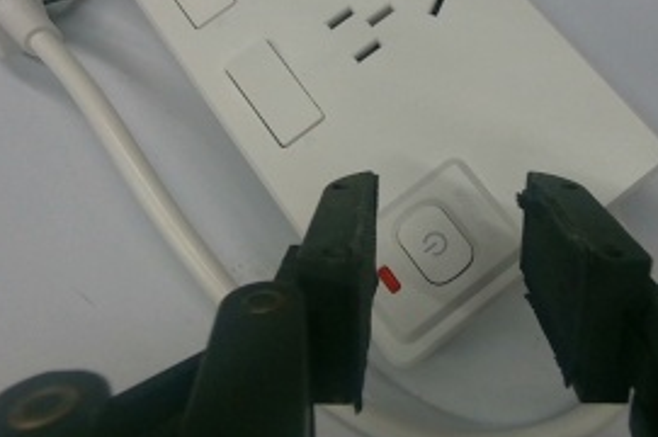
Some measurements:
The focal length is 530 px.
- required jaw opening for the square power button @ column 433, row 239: 13 mm
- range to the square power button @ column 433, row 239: 125 mm
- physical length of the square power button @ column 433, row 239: 18 mm
